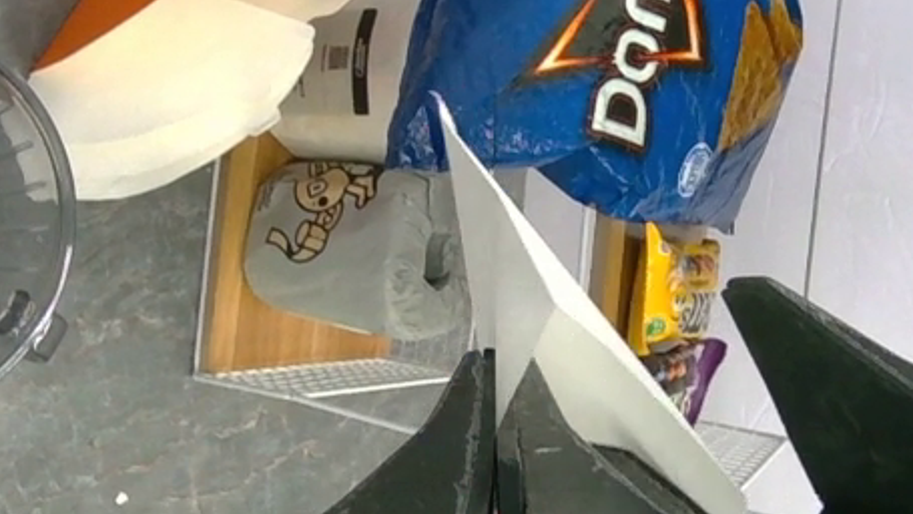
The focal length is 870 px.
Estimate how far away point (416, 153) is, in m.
0.383
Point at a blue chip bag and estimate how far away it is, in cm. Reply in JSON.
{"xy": [609, 21], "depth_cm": 39.2}
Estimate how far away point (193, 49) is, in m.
0.406
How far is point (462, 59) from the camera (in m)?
0.382
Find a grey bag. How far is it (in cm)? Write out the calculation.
Pixel: (354, 258)
Endpoints: (349, 329), (376, 166)
Apparent size = √((376 − 349)² + (329 − 166)²) = 165 px
Actual size ≈ 9.6 cm
Distance from the camera = focal length × actual size ÷ apparent size = 870 × 9.6 ÷ 165 = 50.6 cm
